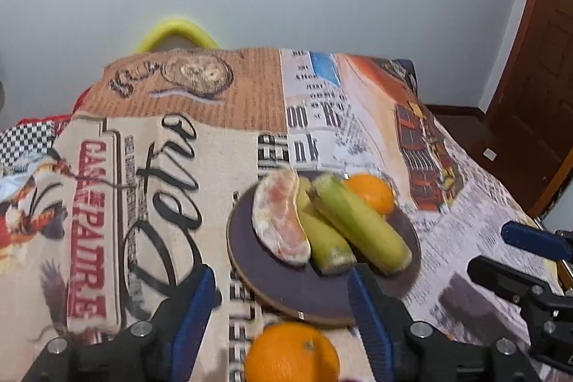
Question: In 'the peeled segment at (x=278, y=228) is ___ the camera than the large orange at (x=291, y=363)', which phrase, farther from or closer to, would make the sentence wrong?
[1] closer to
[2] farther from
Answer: 1

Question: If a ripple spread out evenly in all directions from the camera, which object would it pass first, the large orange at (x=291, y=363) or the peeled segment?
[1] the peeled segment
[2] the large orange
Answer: 2

